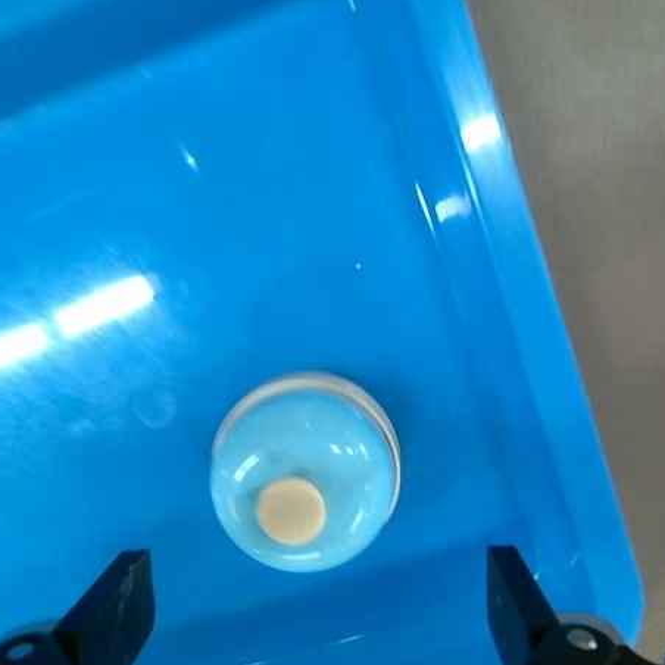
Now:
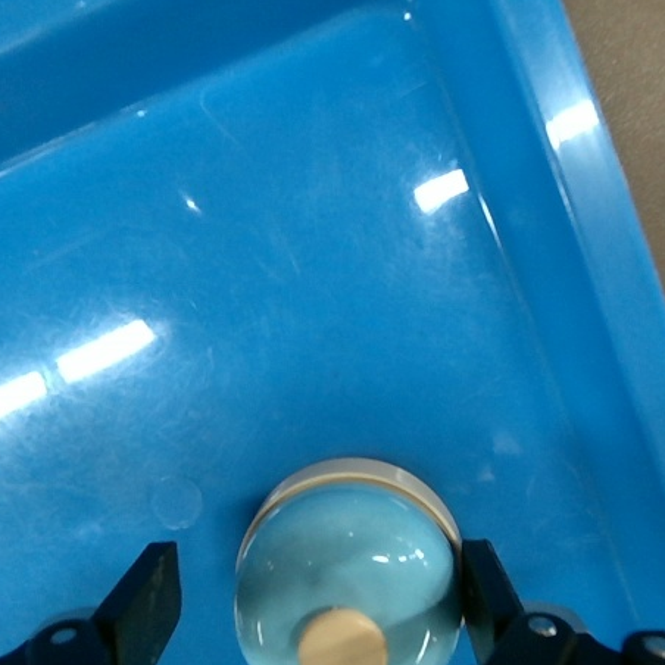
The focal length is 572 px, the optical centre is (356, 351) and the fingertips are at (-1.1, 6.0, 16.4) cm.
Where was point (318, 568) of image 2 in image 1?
[277, 452]
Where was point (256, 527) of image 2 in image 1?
[229, 422]
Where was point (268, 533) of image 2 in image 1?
[238, 428]
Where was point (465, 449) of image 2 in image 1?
[405, 379]
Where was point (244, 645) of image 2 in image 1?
[218, 512]
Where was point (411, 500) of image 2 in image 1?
[356, 406]
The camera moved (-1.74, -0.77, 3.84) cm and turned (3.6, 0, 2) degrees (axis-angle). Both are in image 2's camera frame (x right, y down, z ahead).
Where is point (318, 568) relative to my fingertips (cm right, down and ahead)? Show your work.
In image 1: (277, 452)
Lens distortion: small
Without the rotation = (277, 452) rotated by (-3.6, 0, -2) degrees = (280, 492)
Disparity in y = 492 − 568 = -76 px
Pixels from centre = 492 − 351 = 141 px
Depth = (focal length × move down − pixels from centre × move ahead) ÷ disparity = (572 × (-0.77) − 141 × 3.84) ÷ (-76) = (-440.44 − 541.44) ÷ (-76) = -981.88 ÷ (-76) = 12.9 cm
Right of the camera = (x − centre x) × depth ÷ focal length = (318 − 356) × 12.9 ÷ 572 = -0.9 cm
Down from the camera = (y − centre y) × depth ÷ focal length = (568 − 351) × 12.9 ÷ 572 = 4.9 cm
From the fingertips = (right, down, depth) − fingertips = (-0.9, 4.9, 12.9) − (-1.1, 6.0, 16.4) = (0.2, -1.1, -3.5) cm
If I closed now, would that point be between the fingertips? maybe
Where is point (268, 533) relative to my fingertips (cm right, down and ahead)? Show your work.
In image 1: (238, 428)
Lens distortion: small
Without the rotation = (238, 428) rotated by (-3.6, 0, -2) degrees = (240, 469)
Disparity in y = 469 − 533 = -64 px
Pixels from centre = 469 − 351 = 118 px
Depth = (focal length × move down − pixels from centre × move ahead) ÷ disparity = (572 × (-0.77) − 118 × 3.84) ÷ (-64) = (-440.44 − 453.12) ÷ (-64) = -893.56 ÷ (-64) = 14.0 cm
Right of the camera = (x − centre x) × depth ÷ focal length = (268 − 356) × 14.0 ÷ 572 = -2.2 cm
Down from the camera = (y − centre y) × depth ÷ focal length = (533 − 351) × 14.0 ÷ 572 = 4.5 cm
From the fingertips = (right, down, depth) − fingertips = (-2.2, 4.5, 14.0) − (-1.1, 6.0, 16.4) = (-1.1, -1.5, -2.4) cm
If I closed now, would that point be between the fingertips? maybe
